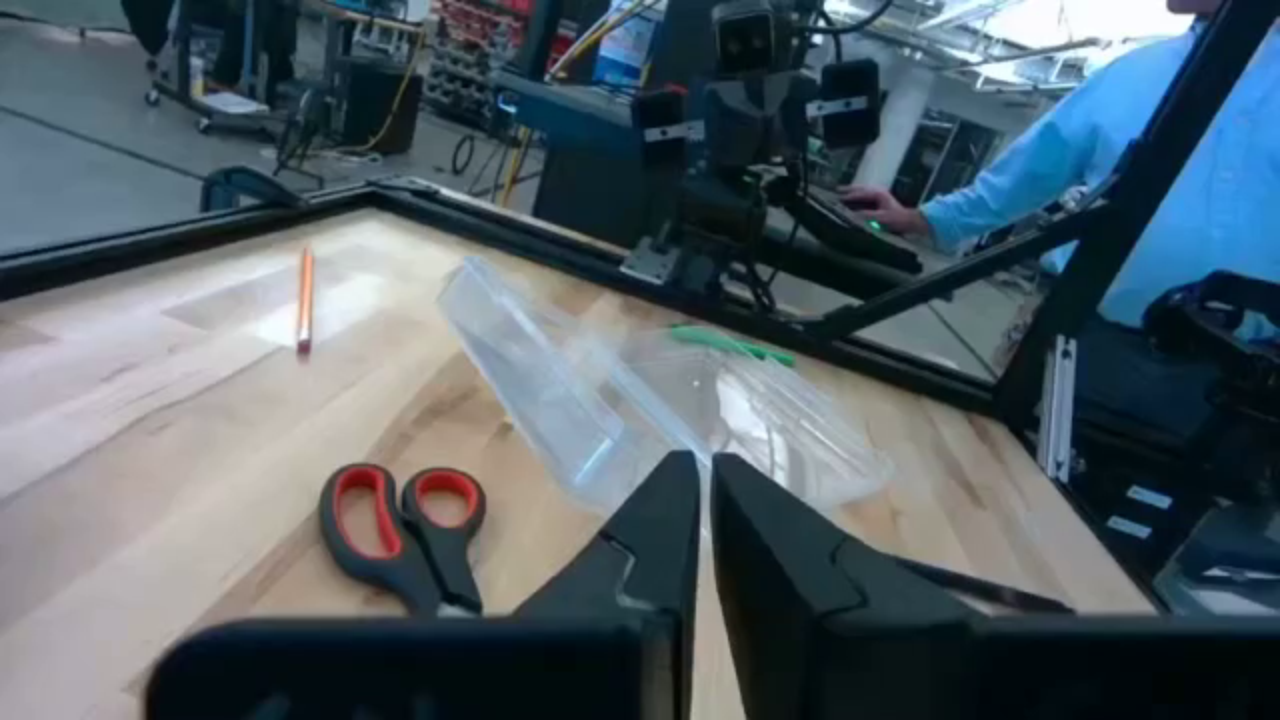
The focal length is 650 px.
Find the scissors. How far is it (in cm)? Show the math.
Location: (421, 571)
Opposite edges: (324, 537), (469, 543)
Size in the image = √((469 - 324)² + (543 - 537)²) = 145 px
Physical size ≈ 6.0 cm
Depth = focal length × physical size / size in the image = 650 × 6.0 / 145 = 26.9 cm
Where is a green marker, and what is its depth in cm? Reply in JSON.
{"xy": [687, 333], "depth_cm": 64.0}
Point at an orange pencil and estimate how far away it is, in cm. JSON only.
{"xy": [309, 261], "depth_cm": 51.8}
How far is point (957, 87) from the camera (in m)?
3.939
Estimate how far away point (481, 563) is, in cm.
29.1
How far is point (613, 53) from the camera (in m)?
1.285
